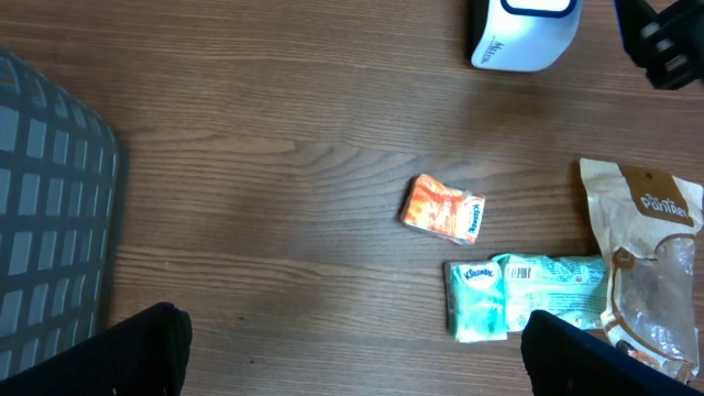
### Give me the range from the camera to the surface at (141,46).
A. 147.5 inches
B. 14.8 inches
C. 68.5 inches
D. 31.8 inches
B

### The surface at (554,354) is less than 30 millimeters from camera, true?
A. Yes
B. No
B

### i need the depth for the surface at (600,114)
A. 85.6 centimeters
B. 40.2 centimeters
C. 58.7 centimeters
B

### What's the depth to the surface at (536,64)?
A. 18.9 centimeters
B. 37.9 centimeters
B

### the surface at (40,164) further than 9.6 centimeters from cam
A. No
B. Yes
B

